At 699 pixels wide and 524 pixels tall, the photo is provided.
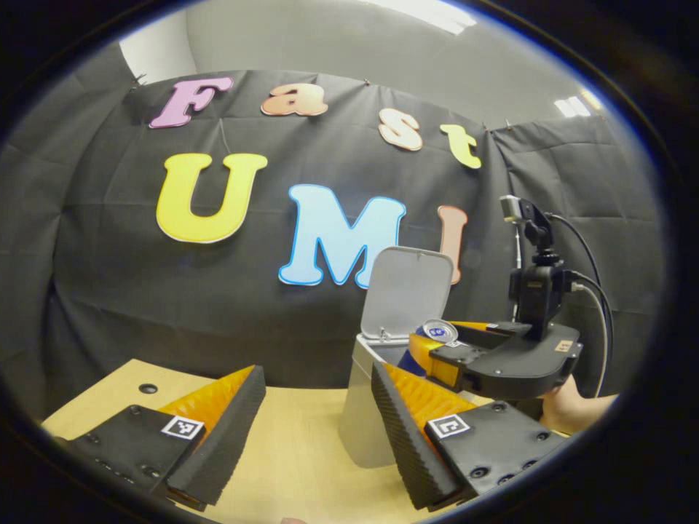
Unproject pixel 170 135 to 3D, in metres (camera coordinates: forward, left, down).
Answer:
(0.532, 0.614, -0.538)

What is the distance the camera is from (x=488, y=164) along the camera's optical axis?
102.3cm

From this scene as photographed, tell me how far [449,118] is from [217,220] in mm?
1270

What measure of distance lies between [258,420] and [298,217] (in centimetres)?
66.5

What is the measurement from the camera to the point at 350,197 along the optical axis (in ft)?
2.42

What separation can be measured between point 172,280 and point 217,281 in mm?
148

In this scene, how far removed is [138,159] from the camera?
48.7cm

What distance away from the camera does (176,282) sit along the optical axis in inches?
21.78

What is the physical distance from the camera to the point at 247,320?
0.63 meters

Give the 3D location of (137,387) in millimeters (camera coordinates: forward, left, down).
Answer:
(362, 597, 421)

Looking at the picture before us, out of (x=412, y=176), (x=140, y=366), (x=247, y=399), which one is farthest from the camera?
(x=412, y=176)

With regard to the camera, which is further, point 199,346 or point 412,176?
point 412,176

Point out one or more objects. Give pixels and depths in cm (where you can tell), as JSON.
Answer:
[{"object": "wooden table", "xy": [288, 458]}, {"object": "bin", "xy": [360, 408], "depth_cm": 37.4}, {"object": "pop can", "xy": [434, 335]}]

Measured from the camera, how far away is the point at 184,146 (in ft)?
1.83

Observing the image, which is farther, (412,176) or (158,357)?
(412,176)

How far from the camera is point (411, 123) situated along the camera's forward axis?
2.800ft

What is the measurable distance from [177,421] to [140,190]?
2.728ft

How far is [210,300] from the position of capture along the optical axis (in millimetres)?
591
